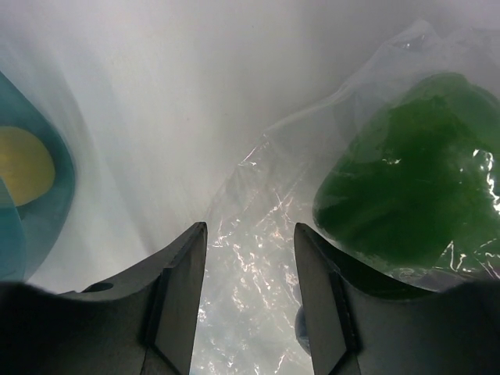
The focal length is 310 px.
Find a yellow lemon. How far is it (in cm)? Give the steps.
Pixel: (26, 164)
Edges: (27, 131), (27, 202)
Apparent size = 202 - 131 = 71 px
Real size ≈ 5.3 cm
Distance from the camera = focal length * real size / apparent size = 310 * 5.3 / 71 = 23.1 cm
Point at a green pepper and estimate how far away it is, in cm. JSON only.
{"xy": [410, 194], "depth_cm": 10.9}
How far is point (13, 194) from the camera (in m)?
0.214
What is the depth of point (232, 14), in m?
0.174
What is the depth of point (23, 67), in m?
0.238
